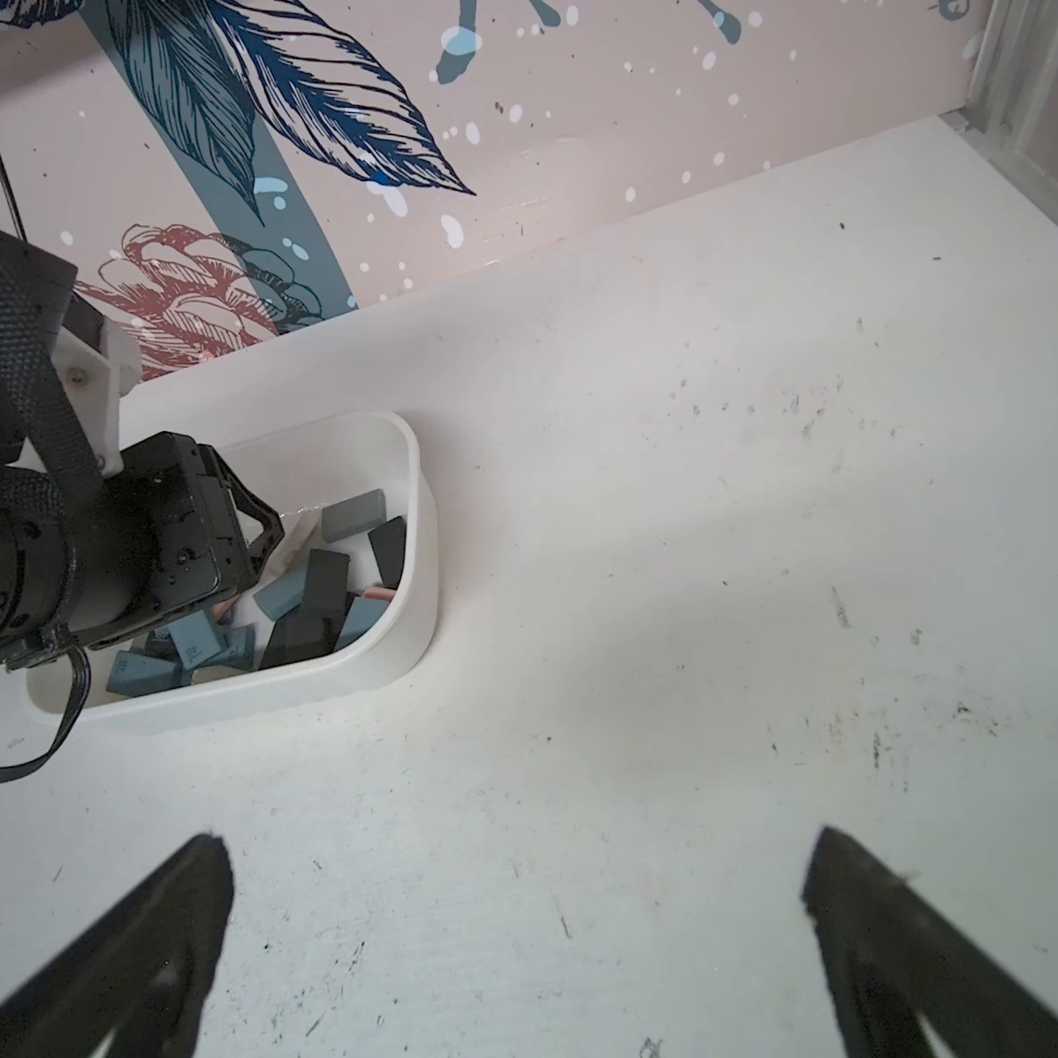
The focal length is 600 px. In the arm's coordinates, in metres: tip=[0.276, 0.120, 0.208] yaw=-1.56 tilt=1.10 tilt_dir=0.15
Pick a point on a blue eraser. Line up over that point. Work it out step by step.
Blue eraser: pixel (143, 675)
Going straight down, the gripper lands at: (640, 939)
Error right in the picture ≈ -0.296 m
Error up in the picture ≈ 0.131 m
Picture right, in the arm's axes = (cos(yaw), sin(yaw)) = (cos(-1.56), sin(-1.56)) = (0.011, -1.000)
Picture up, in the arm's axes = (-sin(yaw), cos(yaw)) = (1.000, 0.011)
Move = error right · picture right + error up · picture up = -0.296 · (0.011, -1.000) + 0.131 · (1.000, 0.011) = (0.128, 0.297) m
Target = tip + move = (0.276, 0.120) + (0.128, 0.297) = (0.404, 0.417) m
Distance to move = √(0.128² + 0.297²) = 0.323 m
Lined up already (within 0.02 m)? 0.323 ≥ 0.02, so no
